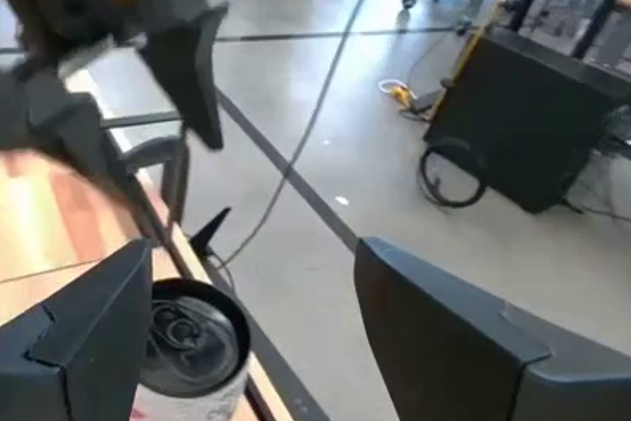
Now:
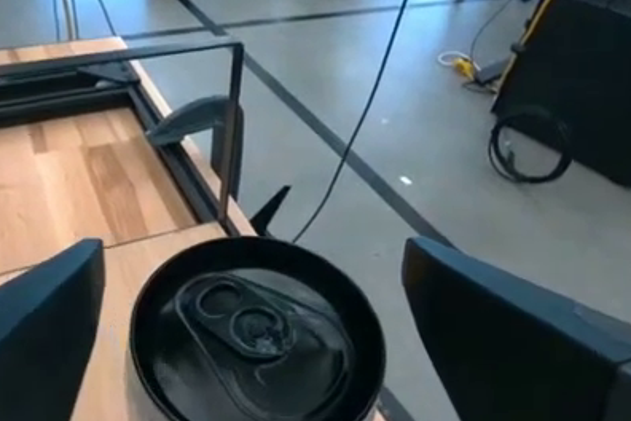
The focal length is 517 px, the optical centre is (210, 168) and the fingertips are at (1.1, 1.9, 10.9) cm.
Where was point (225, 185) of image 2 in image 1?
[171, 213]
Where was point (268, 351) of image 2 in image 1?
[189, 345]
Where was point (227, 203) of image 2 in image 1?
[172, 229]
